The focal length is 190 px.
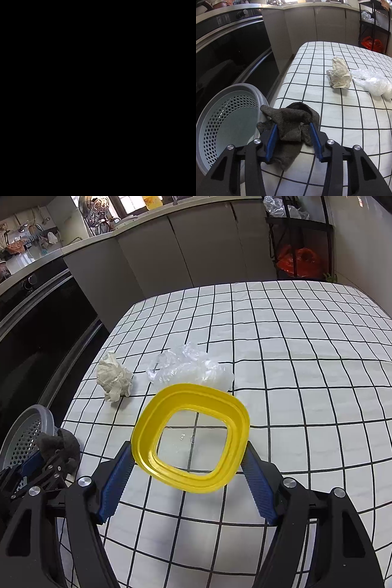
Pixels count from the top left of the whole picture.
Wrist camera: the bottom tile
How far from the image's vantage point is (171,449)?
18.6cm

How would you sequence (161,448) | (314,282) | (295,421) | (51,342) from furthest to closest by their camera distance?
1. (51,342)
2. (314,282)
3. (161,448)
4. (295,421)

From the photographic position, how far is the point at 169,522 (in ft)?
0.451

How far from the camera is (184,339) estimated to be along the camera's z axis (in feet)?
0.991

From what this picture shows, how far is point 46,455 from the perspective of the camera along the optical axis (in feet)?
0.599

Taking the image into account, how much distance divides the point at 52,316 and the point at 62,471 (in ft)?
2.044

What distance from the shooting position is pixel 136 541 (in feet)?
0.422

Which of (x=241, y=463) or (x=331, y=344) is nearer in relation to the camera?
(x=241, y=463)

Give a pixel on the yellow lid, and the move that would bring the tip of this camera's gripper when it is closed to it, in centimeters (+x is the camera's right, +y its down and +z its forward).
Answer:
(190, 437), offset (0.0, 0.4, 6.2)

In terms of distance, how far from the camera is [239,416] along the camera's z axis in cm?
12.1

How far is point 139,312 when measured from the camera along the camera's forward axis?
0.441 meters

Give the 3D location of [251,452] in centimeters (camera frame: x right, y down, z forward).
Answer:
(3.2, 3.4, 9.8)

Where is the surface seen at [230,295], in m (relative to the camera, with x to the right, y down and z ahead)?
(0.079, -0.214, 0.367)

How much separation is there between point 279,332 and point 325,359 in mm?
83

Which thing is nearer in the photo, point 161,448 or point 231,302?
point 161,448

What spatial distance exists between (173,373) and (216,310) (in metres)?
0.204

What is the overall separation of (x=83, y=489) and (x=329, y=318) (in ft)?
1.280

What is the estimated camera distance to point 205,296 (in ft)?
1.282
